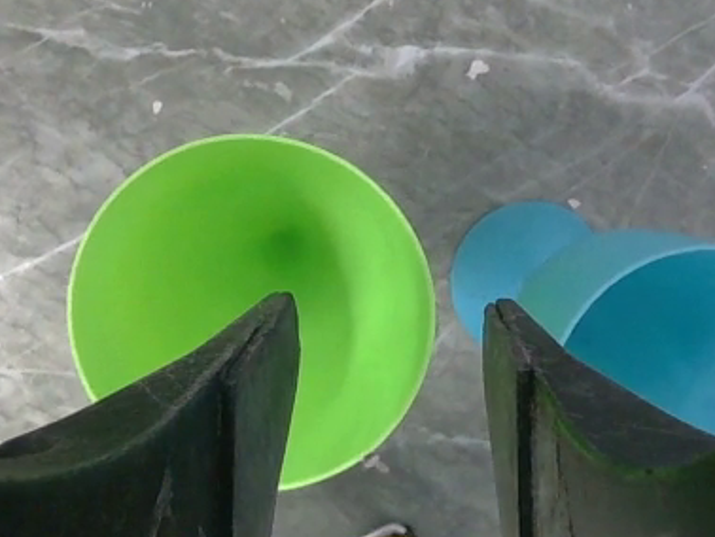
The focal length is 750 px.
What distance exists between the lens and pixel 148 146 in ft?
1.070

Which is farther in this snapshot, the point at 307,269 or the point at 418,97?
the point at 418,97

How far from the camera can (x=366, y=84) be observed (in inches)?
12.79

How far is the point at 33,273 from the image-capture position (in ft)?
1.097

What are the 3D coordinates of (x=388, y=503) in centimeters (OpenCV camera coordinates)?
(1.5, 11.1, 36.0)

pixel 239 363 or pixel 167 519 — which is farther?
pixel 239 363

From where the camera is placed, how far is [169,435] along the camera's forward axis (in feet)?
0.257

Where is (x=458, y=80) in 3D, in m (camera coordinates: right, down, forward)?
(0.045, -0.084, 0.326)

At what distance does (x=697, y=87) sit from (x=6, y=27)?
30.5cm

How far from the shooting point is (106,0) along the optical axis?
1.033 feet

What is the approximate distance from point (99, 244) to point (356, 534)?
238 mm

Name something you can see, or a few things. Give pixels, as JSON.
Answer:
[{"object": "upright lime-green plastic wine glass", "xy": [209, 275]}]

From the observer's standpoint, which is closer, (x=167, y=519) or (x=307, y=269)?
(x=167, y=519)

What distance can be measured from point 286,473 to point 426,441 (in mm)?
181

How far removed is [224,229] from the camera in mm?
246

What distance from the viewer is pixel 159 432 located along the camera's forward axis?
0.079 m

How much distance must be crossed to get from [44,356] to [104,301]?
0.178 m

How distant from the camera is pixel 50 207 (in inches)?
12.97
